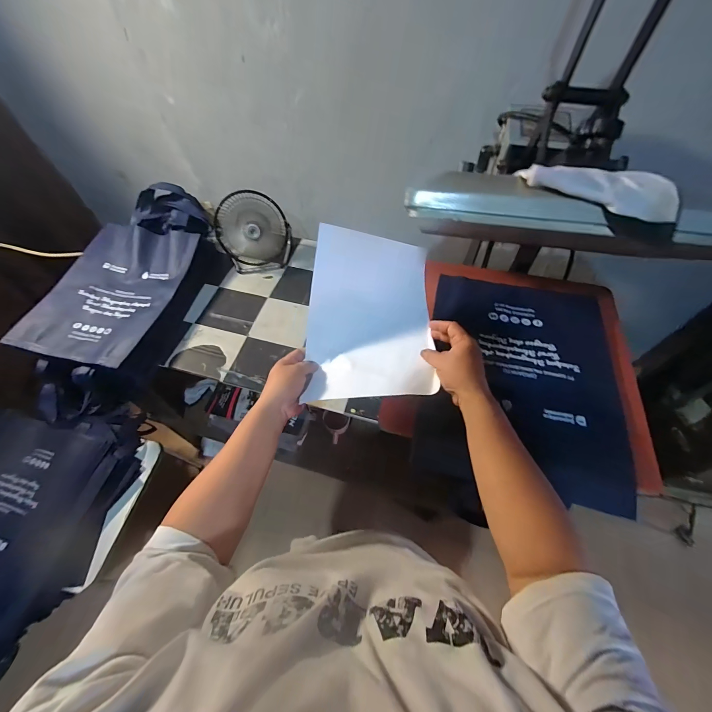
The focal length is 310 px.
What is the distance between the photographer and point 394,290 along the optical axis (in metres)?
0.511

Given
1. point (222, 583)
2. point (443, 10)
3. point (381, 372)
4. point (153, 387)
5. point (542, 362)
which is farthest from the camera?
point (153, 387)

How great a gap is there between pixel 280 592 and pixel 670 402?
1.135m

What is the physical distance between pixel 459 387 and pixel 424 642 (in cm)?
25.7

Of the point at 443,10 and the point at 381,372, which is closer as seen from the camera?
the point at 381,372

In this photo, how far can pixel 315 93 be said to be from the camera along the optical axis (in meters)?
0.715

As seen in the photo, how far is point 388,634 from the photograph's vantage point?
23.6 centimetres

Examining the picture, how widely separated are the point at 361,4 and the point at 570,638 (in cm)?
95.3

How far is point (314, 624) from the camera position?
0.774 ft

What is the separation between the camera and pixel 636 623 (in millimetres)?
1321

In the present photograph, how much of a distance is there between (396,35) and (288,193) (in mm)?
439

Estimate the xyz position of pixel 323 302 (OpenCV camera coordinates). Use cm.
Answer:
(-5.1, -8.5, 49.6)

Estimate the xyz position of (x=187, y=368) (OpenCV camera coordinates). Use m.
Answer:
(-0.382, 0.028, 0.710)

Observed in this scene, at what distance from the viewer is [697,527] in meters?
1.218

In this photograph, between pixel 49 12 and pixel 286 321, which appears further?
pixel 49 12

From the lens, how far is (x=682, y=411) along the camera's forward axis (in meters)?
0.862

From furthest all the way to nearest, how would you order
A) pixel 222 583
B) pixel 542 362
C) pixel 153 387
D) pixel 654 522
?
pixel 654 522 → pixel 153 387 → pixel 542 362 → pixel 222 583

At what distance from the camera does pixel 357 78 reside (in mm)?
677

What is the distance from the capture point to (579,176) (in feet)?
0.773

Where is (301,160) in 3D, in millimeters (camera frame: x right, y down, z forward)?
(-146, -525, 839)

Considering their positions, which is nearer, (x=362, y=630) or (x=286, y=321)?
(x=362, y=630)

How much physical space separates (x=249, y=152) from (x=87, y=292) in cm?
56.0

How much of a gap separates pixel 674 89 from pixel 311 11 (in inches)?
27.58
